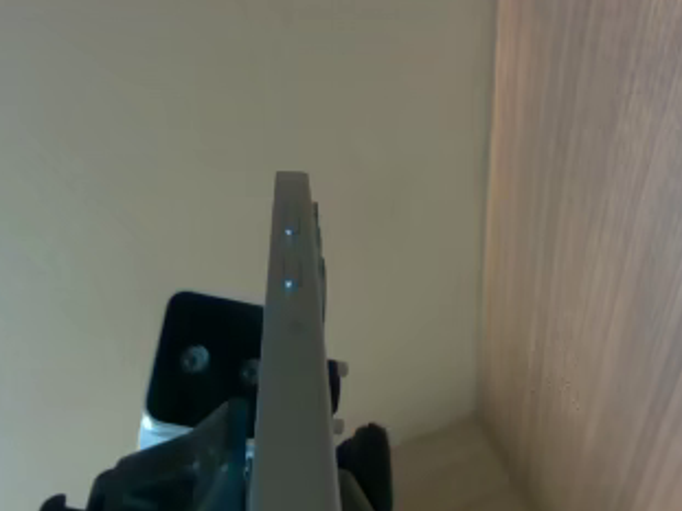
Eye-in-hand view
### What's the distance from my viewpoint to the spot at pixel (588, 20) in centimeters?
42.0

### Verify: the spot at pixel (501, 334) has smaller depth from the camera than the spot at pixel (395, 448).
yes

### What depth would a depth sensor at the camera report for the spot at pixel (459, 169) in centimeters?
62.8

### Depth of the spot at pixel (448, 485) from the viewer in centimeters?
100.0

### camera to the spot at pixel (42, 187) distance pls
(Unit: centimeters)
46.3

